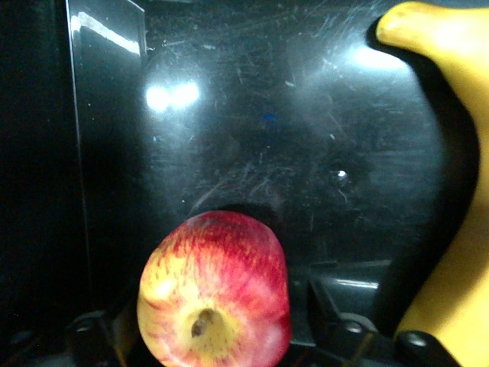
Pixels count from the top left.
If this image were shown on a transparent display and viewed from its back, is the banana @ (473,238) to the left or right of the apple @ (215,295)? Left.
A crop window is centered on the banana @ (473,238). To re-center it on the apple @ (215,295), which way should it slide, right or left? Left.
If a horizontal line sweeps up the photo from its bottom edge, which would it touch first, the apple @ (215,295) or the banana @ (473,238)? The apple.
